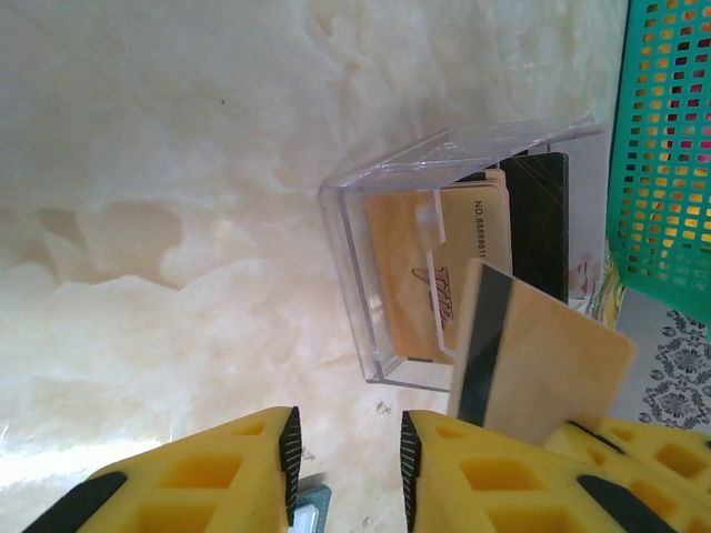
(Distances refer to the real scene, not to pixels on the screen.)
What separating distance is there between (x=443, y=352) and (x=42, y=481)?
160mm

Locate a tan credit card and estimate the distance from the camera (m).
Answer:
(544, 366), 0.131 m

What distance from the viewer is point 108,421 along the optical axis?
139 mm

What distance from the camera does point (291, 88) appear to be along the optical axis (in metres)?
0.161

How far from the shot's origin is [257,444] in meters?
0.073

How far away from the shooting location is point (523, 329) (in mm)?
129

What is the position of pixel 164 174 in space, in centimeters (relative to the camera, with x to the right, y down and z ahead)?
(-5.7, -3.0, 13.6)

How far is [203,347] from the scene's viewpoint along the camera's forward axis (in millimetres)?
157

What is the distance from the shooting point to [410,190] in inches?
6.95

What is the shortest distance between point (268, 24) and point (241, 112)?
0.032m

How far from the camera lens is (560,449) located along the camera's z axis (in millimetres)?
131

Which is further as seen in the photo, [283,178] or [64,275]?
[283,178]

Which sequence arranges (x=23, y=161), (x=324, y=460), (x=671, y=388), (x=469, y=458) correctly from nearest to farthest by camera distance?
(x=469, y=458) → (x=23, y=161) → (x=324, y=460) → (x=671, y=388)

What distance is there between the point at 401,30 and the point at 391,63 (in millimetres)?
16

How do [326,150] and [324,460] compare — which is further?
[324,460]

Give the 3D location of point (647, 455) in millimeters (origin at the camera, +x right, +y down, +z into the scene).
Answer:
(84, 52, 121)

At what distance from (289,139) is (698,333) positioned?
0.631m

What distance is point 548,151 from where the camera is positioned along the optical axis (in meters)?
0.191
